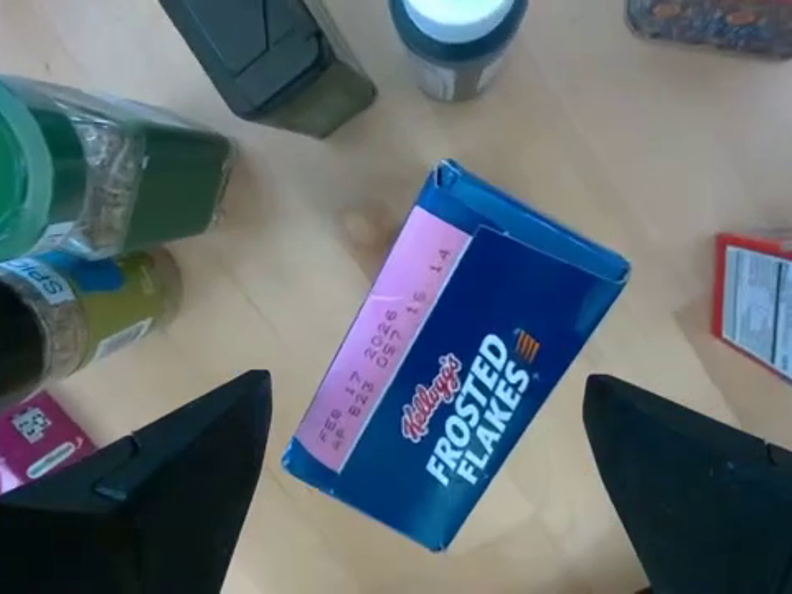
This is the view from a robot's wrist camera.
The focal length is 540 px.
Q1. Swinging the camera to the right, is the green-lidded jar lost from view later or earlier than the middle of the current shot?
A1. Earlier.

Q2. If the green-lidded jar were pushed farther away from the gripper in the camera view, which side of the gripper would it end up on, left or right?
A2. Left.

